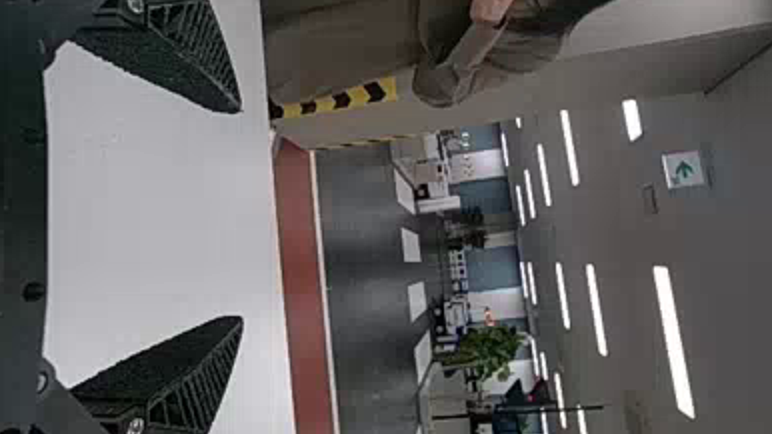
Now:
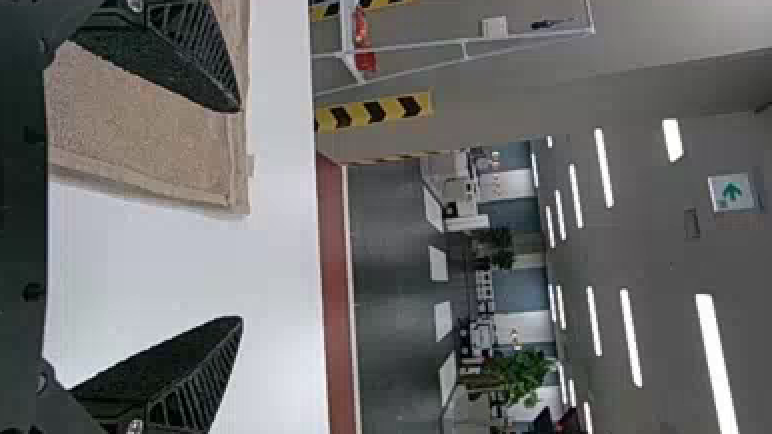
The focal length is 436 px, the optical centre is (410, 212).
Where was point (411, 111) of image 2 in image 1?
[375, 96]
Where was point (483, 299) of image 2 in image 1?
[456, 278]
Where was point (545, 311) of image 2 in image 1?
[517, 287]
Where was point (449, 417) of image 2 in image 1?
[425, 393]
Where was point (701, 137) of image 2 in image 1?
[657, 117]
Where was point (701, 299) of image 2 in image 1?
[658, 271]
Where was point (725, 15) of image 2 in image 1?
[674, 0]
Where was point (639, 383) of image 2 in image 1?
[604, 352]
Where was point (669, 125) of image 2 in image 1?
[628, 105]
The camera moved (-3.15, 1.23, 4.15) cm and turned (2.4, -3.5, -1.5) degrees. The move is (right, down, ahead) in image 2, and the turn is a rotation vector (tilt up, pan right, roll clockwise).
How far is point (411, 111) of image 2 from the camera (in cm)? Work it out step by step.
Match in image 1: (375, 96)
Lens distortion: small
Corrected for the turn = (375, 96) rotated by (-2.4, 3.5, 1.5) degrees = (405, 115)
Parallax in x = 405 − 411 = -6 px, too small to triangulate
Depth by eye ≈ 227.2 cm
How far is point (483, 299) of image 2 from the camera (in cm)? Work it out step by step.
Match in image 1: (456, 278)
Lens distortion: small
Corrected for the turn = (456, 278) rotated by (-2.4, 3.5, 1.5) degrees = (482, 299)
Parallax in x = 482 − 483 = -1 px, too small to triangulate
Depth by eye ≈ 1193.5 cm
